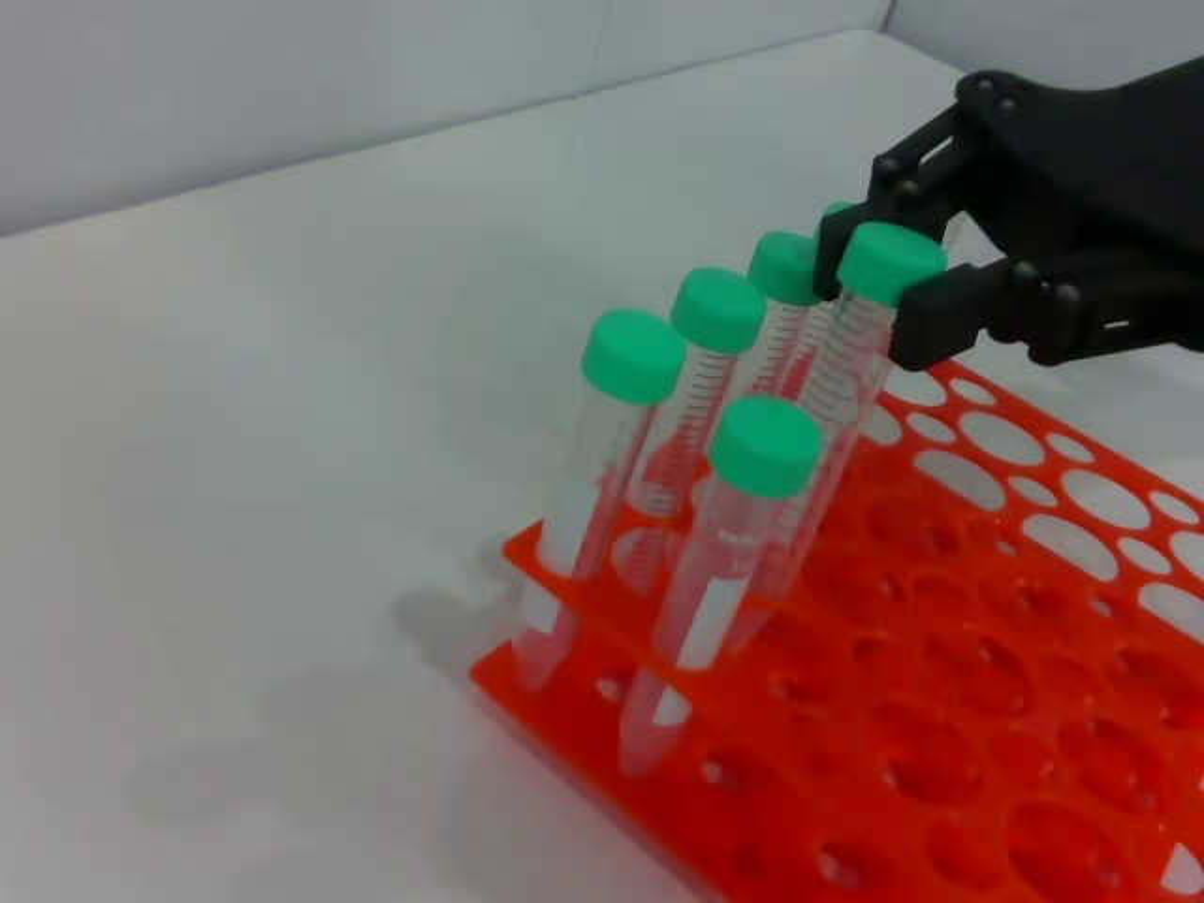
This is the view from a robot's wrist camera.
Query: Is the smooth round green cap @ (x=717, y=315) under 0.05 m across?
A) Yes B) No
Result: A)
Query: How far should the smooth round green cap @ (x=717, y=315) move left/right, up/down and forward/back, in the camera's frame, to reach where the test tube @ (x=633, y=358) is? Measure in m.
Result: left 0.019 m, then down 0.012 m, then back 0.024 m
